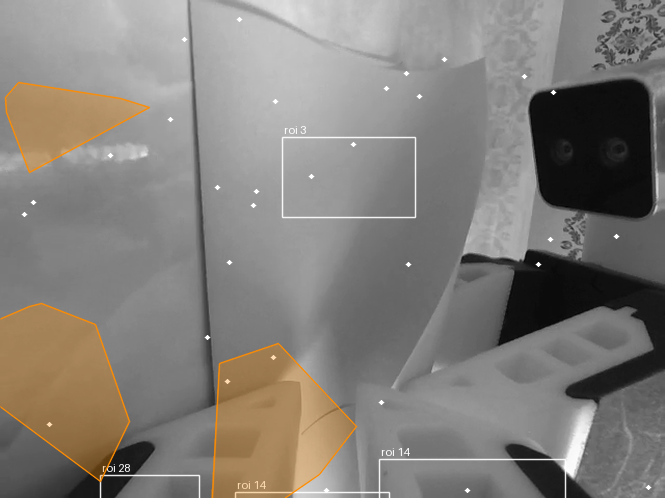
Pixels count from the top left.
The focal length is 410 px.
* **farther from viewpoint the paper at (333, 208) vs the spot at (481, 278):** The spot at (481, 278)
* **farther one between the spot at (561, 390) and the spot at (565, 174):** The spot at (565, 174)
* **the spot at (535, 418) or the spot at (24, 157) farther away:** The spot at (535, 418)
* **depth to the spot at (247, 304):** 8.5 cm
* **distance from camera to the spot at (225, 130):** 7.3 cm
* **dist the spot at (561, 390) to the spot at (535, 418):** 0.7 cm
